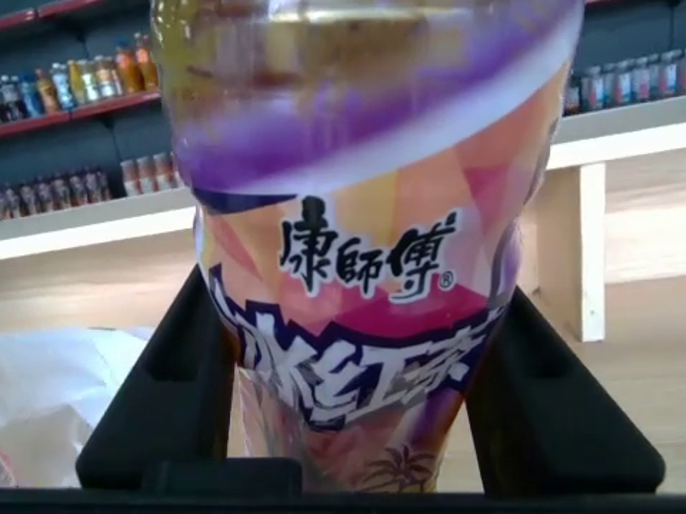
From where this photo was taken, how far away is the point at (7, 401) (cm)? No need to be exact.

38 cm

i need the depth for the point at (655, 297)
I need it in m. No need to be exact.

0.49 m

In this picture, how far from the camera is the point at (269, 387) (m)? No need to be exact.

0.09 m

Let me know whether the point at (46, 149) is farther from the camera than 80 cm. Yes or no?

yes

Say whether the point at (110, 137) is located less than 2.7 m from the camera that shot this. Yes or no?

yes

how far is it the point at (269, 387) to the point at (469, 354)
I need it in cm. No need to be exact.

4 cm

